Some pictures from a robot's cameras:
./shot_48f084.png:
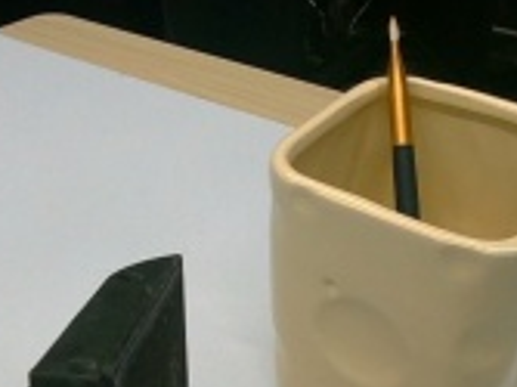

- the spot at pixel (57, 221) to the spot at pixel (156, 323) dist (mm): 294
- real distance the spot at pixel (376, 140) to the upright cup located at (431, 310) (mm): 84
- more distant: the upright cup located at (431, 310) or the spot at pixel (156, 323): upright cup located at (431, 310)
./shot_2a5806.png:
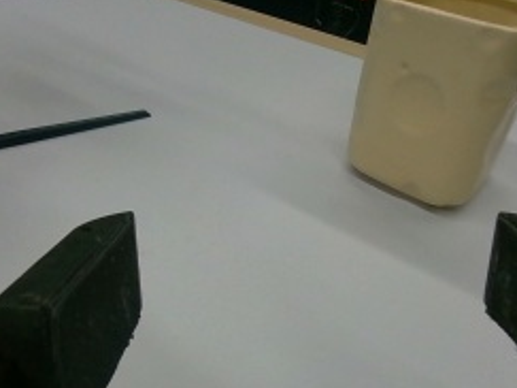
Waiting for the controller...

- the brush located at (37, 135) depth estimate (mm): 307
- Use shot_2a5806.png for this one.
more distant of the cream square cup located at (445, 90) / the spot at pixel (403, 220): spot at pixel (403, 220)
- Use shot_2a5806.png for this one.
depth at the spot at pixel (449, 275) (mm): 232
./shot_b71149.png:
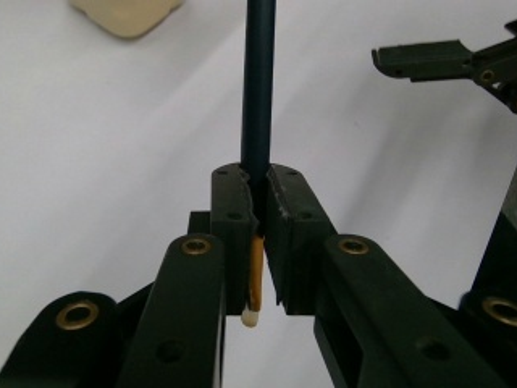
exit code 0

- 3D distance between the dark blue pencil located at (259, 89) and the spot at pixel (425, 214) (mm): 191
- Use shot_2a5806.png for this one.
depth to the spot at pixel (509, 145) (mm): 346
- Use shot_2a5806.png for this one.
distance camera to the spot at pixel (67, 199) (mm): 262
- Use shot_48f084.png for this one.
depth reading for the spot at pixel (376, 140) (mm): 240
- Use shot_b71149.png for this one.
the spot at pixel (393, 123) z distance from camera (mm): 286
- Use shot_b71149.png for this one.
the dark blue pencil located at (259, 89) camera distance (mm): 119
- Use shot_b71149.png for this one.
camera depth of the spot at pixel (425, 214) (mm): 260
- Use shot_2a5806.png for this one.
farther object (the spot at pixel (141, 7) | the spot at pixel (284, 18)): spot at pixel (284, 18)
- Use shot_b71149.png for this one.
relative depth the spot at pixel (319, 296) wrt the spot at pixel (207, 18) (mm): -208
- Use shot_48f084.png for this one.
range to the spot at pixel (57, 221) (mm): 361
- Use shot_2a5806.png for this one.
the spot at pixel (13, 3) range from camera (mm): 530
